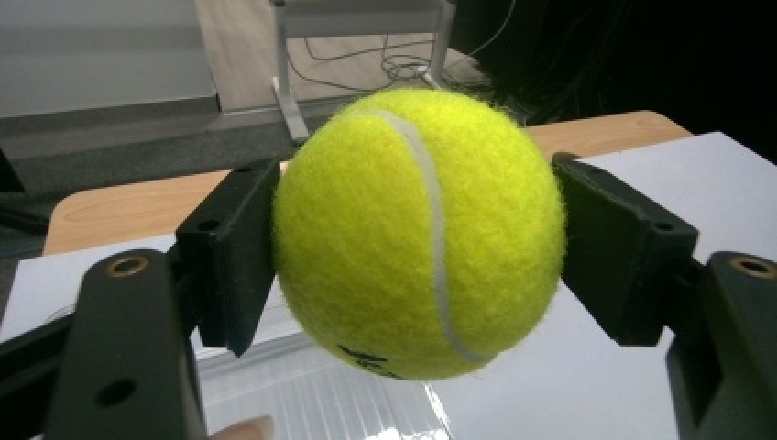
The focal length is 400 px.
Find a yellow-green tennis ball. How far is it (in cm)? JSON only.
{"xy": [418, 209], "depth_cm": 7.5}
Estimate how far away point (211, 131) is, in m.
1.624
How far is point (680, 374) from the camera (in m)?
0.072
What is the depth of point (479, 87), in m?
2.165
